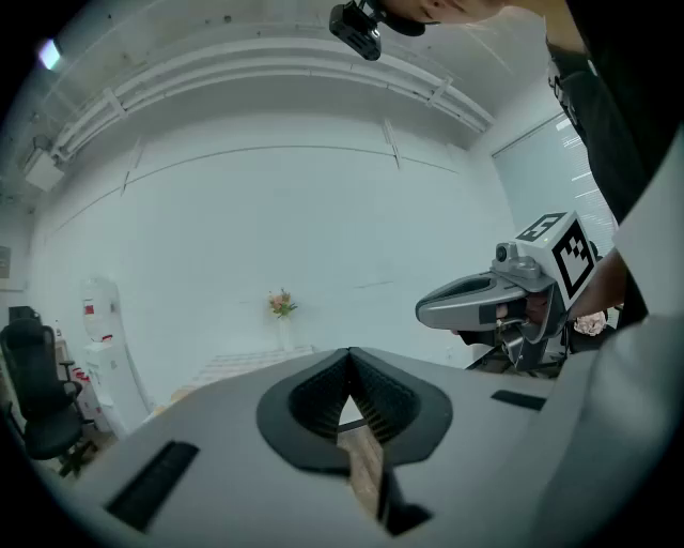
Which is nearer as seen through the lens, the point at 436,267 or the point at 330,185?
the point at 330,185

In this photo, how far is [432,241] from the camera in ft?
4.10

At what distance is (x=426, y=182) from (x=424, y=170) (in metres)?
0.14

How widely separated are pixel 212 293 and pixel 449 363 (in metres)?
1.98

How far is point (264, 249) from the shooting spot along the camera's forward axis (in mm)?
929

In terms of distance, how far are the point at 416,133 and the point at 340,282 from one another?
1.81 meters

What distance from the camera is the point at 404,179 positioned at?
1.23m

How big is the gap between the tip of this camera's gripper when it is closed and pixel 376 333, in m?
1.05

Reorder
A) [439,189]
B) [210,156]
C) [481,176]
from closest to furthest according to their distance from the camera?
[210,156] → [439,189] → [481,176]

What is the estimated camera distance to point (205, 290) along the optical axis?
823mm

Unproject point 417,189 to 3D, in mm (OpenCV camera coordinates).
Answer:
(651, -726, 1260)

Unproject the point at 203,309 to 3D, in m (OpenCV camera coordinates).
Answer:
(-0.870, 0.234, 0.810)

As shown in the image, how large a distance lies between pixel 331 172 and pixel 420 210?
78.5 cm

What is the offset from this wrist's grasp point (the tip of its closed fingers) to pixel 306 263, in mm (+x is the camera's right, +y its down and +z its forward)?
(-238, -106, 875)

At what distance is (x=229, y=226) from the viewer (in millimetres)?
883

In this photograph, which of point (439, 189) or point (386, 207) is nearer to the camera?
point (386, 207)

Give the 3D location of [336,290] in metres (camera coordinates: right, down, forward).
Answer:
(-0.045, 0.116, 1.018)

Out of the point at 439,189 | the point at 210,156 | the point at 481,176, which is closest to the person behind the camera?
the point at 210,156

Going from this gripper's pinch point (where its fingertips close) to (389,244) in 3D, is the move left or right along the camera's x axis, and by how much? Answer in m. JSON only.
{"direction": "right", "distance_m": 0.328}

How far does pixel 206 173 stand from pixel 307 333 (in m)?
1.33

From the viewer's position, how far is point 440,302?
13.8 cm

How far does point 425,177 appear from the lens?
1.30m

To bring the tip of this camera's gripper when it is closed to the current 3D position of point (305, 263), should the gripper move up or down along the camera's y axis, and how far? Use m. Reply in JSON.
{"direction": "up", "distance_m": 0.106}

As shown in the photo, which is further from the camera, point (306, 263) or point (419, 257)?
point (419, 257)

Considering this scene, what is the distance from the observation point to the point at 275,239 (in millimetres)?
949

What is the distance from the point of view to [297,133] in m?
1.03

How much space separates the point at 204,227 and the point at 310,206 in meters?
0.72
